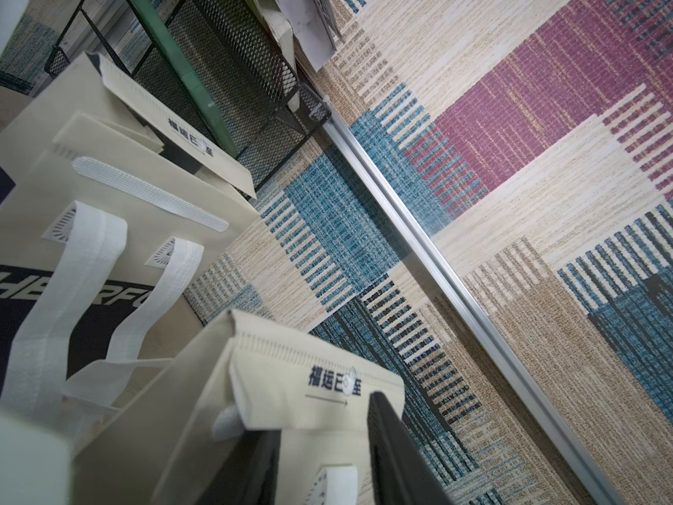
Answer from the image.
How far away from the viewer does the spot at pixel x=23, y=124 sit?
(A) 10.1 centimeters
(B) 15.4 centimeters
B
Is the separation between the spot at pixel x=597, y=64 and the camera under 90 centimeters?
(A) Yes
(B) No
A
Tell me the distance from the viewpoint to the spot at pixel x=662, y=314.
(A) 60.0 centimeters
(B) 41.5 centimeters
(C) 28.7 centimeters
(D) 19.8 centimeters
B
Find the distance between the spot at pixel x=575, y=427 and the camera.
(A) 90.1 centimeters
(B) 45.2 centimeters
B
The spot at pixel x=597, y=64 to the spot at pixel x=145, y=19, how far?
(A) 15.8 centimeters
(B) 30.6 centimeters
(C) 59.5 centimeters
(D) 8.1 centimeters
C
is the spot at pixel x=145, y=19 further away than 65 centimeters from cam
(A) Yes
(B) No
B
